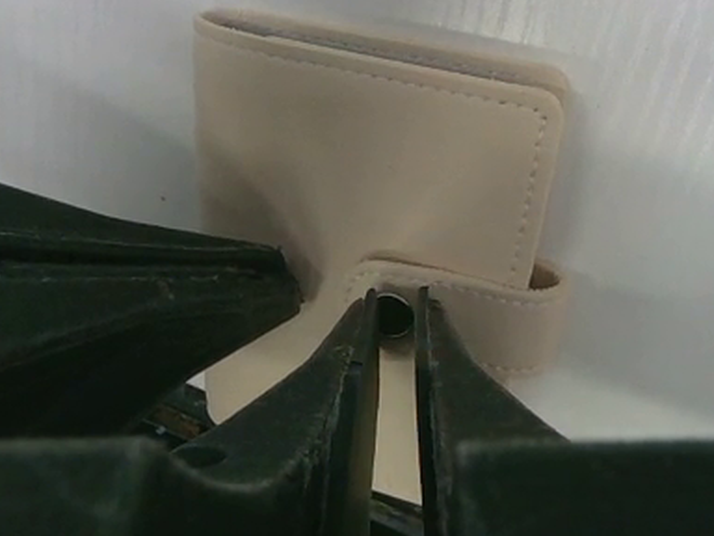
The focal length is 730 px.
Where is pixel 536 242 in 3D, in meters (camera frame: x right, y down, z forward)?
(0.034, -0.005, 0.137)

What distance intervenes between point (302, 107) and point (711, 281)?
0.088 m

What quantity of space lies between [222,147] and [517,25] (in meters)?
0.067

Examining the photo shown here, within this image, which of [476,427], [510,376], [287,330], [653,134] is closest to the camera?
[476,427]

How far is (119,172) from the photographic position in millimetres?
188

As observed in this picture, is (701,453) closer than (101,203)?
Yes

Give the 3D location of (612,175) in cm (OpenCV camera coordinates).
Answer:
(5.0, -1.8, 13.9)

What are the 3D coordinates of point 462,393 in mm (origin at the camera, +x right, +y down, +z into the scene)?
(14, 16, 94)

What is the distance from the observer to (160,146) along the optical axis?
0.179 meters

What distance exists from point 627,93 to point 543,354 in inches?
2.20

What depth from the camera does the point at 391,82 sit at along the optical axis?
0.436 ft

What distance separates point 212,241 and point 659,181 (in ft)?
0.291

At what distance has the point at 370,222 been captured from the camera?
149 mm

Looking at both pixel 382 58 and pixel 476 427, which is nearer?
pixel 476 427

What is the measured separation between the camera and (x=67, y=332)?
0.117 metres

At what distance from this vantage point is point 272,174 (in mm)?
154

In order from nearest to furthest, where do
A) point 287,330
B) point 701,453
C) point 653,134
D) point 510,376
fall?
point 701,453 < point 653,134 < point 510,376 < point 287,330

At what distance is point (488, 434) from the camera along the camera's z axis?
81mm

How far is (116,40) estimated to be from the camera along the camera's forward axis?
171 mm

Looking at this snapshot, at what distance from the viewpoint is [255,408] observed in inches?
3.70

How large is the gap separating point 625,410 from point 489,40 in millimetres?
87

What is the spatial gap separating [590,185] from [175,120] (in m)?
0.097

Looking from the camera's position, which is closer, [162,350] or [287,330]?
[162,350]
